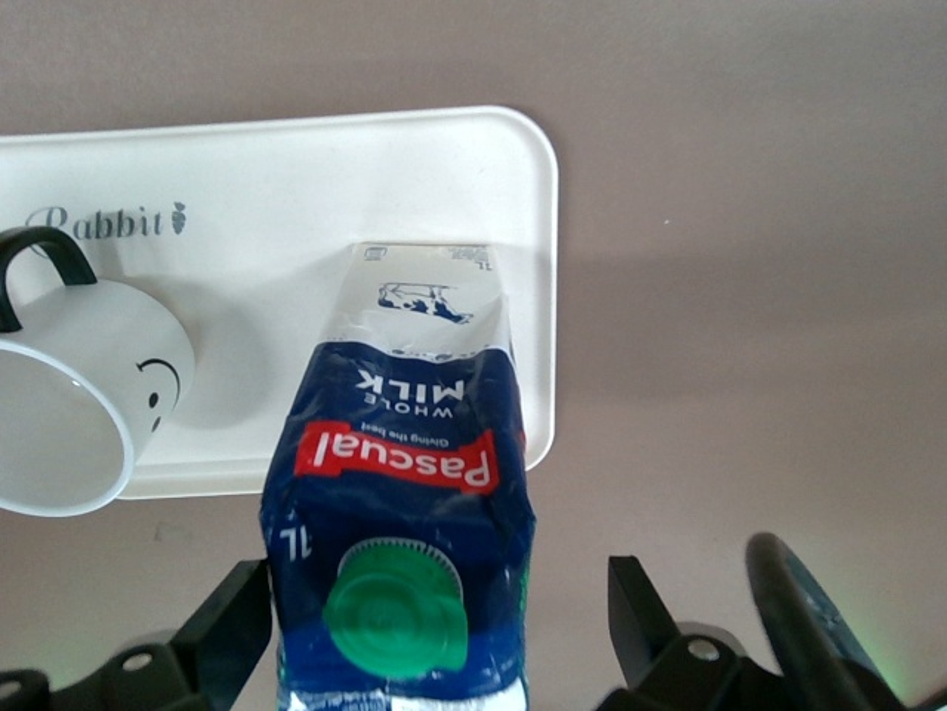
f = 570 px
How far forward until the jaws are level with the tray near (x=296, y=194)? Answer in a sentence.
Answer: The along-axis distance from the fingertips to the tray near (x=296, y=194) works out to 14.3 centimeters.
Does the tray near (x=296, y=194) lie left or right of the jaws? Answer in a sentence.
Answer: In the photo, the tray near (x=296, y=194) is found to the left of the gripper.
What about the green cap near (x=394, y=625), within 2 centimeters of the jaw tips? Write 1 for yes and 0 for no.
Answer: 0
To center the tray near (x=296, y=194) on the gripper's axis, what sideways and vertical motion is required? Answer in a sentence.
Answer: The sideways and vertical offset from the gripper's axis to the tray near (x=296, y=194) is 8.0 centimeters left and 12.7 centimeters up.
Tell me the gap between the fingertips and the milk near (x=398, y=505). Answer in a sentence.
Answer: The gap from the gripper tips to the milk near (x=398, y=505) is around 4.2 centimeters.
